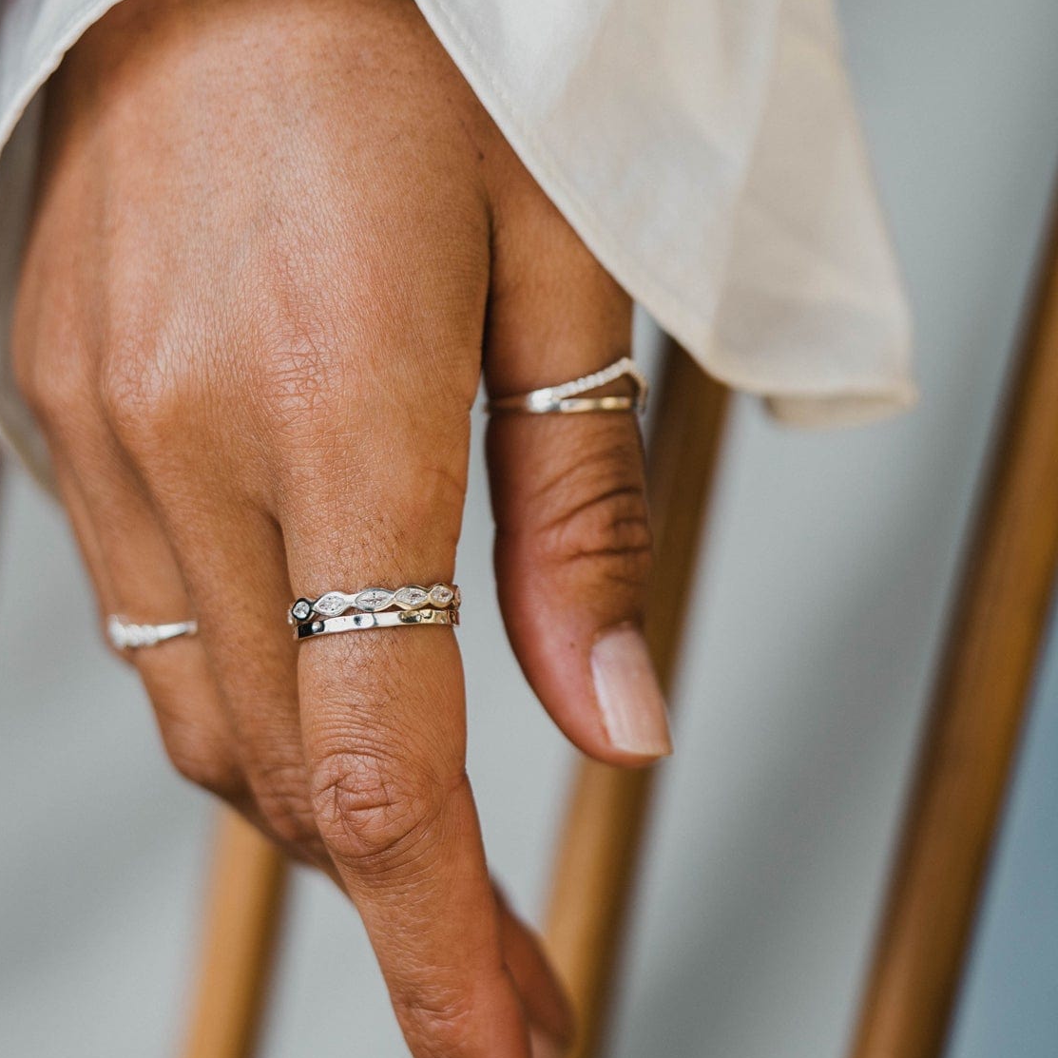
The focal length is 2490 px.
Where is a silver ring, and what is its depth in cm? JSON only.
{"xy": [579, 390], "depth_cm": 28.6}
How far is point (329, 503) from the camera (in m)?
0.270
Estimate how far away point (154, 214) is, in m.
0.283
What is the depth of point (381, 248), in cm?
27.1
